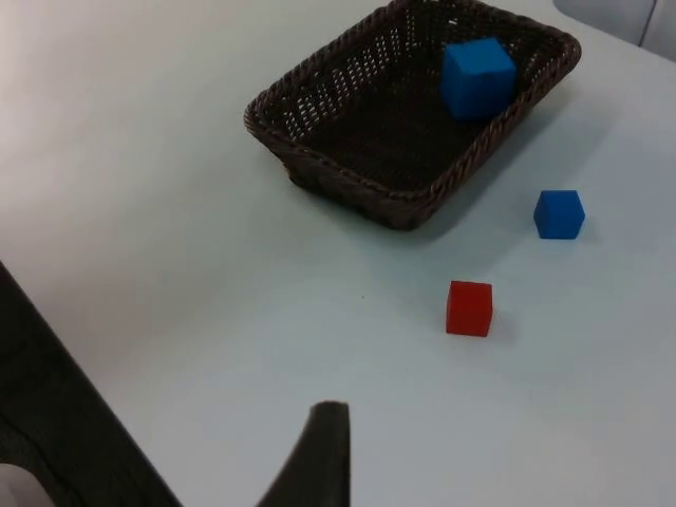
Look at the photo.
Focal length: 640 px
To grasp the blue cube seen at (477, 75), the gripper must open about 7.0 cm.
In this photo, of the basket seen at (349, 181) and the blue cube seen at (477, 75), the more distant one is the blue cube.
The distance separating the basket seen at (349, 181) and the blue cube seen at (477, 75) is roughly 18.4 cm.
